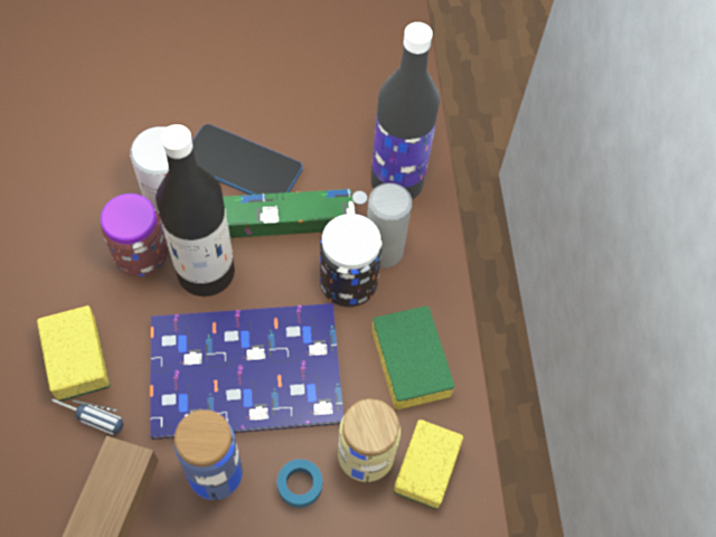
Operator: Work out how far the spot at column 141, row 472 is from the camera's viewpoint. Reply in plain English.
Robot: Around 105.8 cm.
Operator: Where along the depth axis is the box located at column 285, row 212, counting from the camera? Reply in plain English.
Robot: It's about 123.3 cm away.
Operator: depth of the spot at column 416, row 377
Reply in plain English.
Robot: Roughly 113.1 cm.
